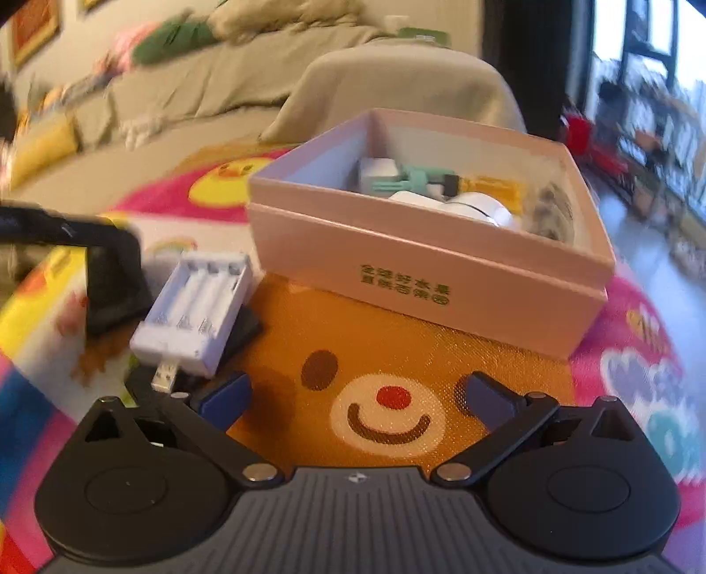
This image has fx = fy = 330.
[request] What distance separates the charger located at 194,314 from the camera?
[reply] 162 mm
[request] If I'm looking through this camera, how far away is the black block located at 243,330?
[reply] 171 mm
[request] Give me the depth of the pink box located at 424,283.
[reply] 166 mm
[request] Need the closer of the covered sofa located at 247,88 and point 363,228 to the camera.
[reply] Point 363,228
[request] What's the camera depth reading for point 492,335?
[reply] 168 mm
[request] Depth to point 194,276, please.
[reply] 184 mm
